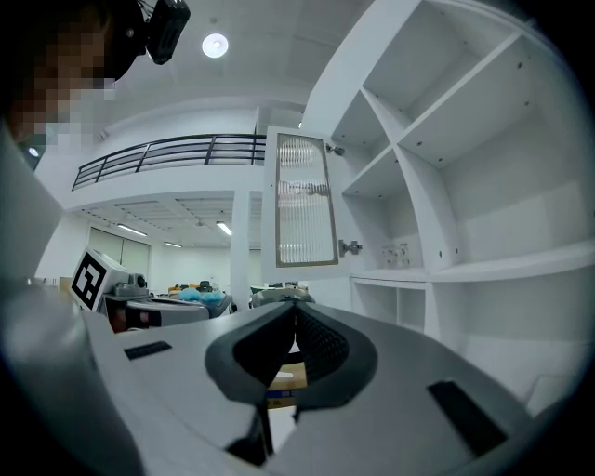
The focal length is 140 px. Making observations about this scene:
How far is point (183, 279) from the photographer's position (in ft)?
14.524

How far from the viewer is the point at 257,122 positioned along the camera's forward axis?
2.736 metres

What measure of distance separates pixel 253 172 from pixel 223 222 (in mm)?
1606

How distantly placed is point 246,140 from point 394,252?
2.909 meters

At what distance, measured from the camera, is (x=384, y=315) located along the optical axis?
453 millimetres

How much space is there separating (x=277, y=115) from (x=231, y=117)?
3.505 feet

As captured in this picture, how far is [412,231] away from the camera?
17.27 inches

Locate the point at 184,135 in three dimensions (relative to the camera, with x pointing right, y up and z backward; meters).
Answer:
(-2.371, 2.087, -2.075)

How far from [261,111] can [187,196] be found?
8.528 ft

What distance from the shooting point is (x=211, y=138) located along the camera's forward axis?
208.1 centimetres

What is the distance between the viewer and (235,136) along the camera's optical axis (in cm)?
218.4

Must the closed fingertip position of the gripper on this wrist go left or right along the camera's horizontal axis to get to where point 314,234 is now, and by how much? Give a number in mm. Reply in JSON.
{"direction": "right", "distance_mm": 61}

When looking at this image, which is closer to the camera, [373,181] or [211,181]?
[373,181]

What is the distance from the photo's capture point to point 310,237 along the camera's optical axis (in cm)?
46.1

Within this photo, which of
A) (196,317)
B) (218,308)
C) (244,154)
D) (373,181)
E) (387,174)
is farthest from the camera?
(244,154)

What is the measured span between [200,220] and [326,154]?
366.8 centimetres

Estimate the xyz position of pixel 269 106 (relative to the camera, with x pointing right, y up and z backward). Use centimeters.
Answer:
(-67.1, 295.6, -252.2)

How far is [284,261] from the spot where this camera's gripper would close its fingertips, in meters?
0.323

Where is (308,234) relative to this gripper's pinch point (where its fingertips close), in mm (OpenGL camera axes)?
(39, 55, -355)

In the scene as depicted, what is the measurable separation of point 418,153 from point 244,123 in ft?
11.470

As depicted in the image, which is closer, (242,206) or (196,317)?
(196,317)

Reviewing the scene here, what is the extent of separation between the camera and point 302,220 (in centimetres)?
46.8

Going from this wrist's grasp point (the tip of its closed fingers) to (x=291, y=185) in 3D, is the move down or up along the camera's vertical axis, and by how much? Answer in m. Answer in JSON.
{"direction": "up", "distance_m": 0.232}

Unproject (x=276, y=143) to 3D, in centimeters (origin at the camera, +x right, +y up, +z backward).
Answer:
(-9.0, 37.7, -51.5)

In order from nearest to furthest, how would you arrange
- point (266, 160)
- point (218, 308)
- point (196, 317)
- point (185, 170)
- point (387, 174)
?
point (196, 317) → point (387, 174) → point (266, 160) → point (218, 308) → point (185, 170)

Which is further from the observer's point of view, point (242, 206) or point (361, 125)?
point (242, 206)

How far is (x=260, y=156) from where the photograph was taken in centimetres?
228.8
